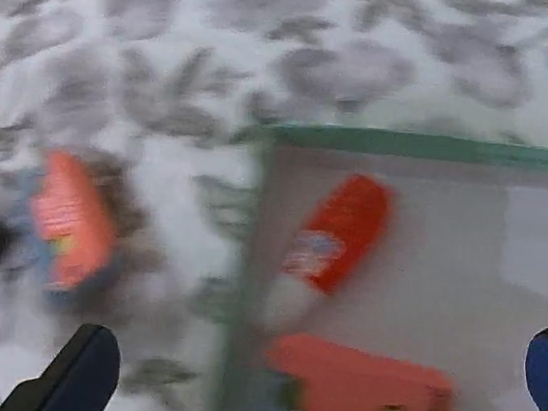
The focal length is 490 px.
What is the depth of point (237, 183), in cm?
23.1
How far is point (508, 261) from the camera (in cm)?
20.5
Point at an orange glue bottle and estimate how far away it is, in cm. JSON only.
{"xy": [351, 218], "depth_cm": 19.7}
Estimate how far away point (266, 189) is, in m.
0.208
